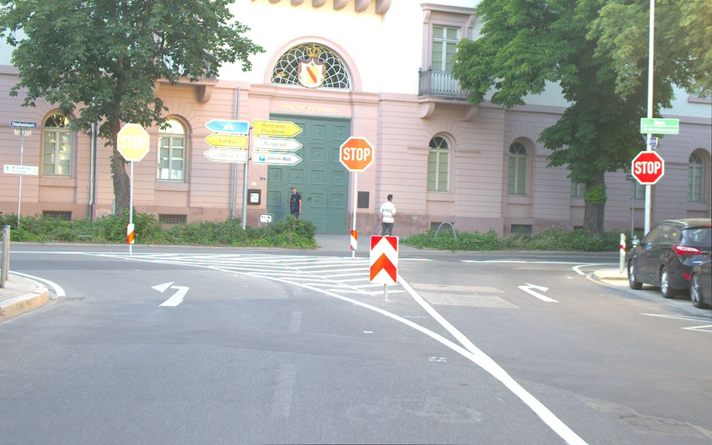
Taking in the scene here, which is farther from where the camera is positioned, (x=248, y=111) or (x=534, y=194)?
(x=534, y=194)

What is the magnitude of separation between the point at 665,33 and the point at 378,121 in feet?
54.5

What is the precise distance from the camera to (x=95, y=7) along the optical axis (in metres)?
40.1

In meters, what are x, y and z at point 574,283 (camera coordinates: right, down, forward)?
(4.81, 1.41, 27.60)

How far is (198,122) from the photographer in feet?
152

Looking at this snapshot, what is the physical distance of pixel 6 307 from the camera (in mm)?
16570

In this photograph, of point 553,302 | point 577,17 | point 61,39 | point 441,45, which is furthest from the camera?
point 441,45

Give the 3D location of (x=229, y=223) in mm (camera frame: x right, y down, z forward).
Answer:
(-4151, 189, 42567)

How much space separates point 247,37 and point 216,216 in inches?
332

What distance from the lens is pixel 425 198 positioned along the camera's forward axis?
4991cm

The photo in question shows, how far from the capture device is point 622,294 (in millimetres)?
24326

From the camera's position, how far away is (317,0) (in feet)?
158

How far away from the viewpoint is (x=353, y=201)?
4943 centimetres

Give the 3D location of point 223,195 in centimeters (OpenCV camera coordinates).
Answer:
(-476, -80, 4659)

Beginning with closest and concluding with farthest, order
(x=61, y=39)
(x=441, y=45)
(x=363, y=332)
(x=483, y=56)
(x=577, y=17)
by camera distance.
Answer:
1. (x=363, y=332)
2. (x=61, y=39)
3. (x=577, y=17)
4. (x=483, y=56)
5. (x=441, y=45)

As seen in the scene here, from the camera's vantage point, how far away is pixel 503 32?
47.3 m

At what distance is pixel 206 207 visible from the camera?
46.2m

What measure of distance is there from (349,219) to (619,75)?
1212 cm

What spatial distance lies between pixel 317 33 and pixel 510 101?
7913 mm

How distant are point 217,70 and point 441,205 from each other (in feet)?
34.8

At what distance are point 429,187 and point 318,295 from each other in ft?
96.0

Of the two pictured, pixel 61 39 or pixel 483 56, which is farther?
pixel 483 56

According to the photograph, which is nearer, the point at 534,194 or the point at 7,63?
the point at 7,63
